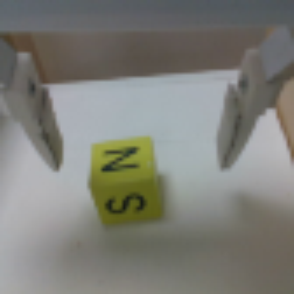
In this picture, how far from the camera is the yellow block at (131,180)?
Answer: approx. 19.1 cm
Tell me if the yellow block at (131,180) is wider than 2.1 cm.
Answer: yes
